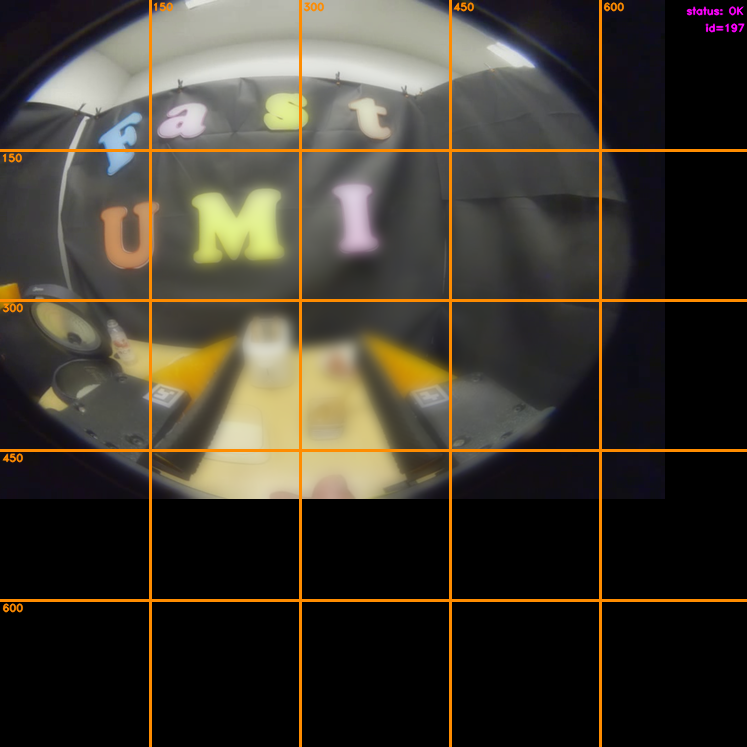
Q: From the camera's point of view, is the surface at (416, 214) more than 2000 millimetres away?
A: no
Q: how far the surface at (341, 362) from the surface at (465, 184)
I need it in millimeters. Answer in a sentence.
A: In the real scene, the surface at (341, 362) and the surface at (465, 184) are separated by 1003 millimetres, point to point.
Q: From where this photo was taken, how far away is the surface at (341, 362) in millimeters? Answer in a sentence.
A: The surface at (341, 362) is at a depth of 628 millimetres.
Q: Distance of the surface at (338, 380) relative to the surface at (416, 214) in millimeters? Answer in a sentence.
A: The surface at (416, 214) and the surface at (338, 380) are 837 millimetres apart.
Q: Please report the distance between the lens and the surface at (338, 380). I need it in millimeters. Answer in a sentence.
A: Looking through the camera, the surface at (338, 380) is about 539 millimetres away.
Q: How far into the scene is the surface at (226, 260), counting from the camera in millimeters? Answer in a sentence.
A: Relative to the camera, the surface at (226, 260) sits at a depth of 781 millimetres.
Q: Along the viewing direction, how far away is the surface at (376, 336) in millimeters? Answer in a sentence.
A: Along the camera's viewing axis, the surface at (376, 336) is 937 millimetres out.
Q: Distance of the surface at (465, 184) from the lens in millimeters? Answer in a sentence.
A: The estimated depth of the surface at (465, 184) from the camera is 890 millimetres.
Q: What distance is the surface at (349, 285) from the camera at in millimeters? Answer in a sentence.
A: From the viewpoint of this photo, the surface at (349, 285) is 900 millimetres away.
